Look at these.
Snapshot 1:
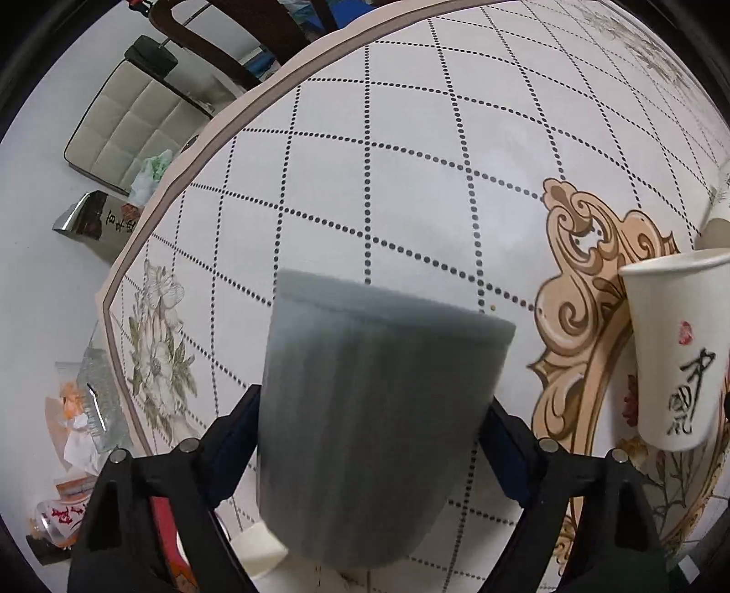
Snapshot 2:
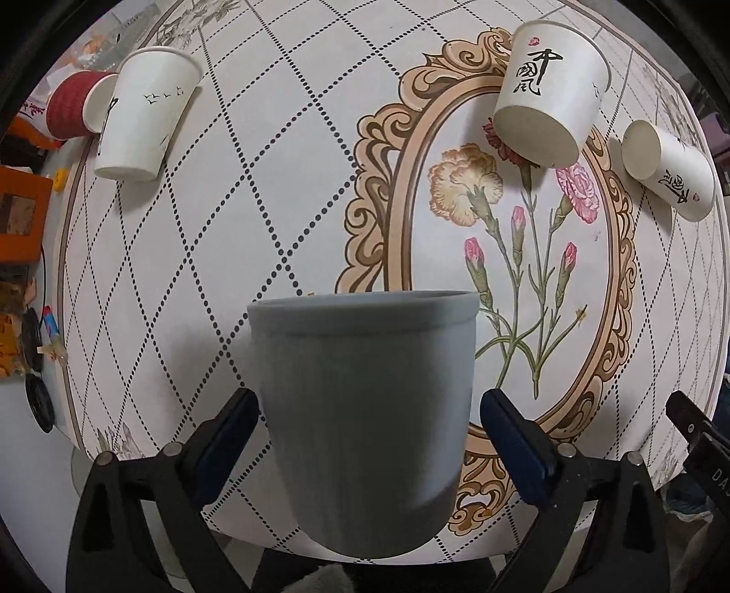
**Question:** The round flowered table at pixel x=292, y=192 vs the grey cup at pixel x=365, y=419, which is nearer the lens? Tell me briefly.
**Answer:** The grey cup.

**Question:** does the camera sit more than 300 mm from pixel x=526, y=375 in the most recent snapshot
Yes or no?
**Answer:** no

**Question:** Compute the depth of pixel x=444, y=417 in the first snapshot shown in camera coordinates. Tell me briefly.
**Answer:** Somewhere near 70 mm.

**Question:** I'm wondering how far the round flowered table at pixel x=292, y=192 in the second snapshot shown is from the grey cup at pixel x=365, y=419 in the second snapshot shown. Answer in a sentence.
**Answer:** I'd say 128 mm.

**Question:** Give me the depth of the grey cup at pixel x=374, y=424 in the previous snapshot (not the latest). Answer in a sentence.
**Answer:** The camera is 67 mm from the grey cup at pixel x=374, y=424 in the previous snapshot (not the latest).

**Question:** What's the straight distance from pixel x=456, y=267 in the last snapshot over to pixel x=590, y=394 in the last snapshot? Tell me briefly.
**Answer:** Straight line: 138 mm.

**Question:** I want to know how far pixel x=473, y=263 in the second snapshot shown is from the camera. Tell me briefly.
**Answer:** 145 mm, roughly.

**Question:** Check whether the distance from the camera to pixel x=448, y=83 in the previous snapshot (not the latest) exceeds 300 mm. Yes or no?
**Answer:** no

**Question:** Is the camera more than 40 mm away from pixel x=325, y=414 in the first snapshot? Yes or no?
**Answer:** yes

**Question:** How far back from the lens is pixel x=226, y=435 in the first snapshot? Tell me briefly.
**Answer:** 74 mm, roughly.

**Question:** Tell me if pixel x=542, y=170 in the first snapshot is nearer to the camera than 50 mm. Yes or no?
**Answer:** no

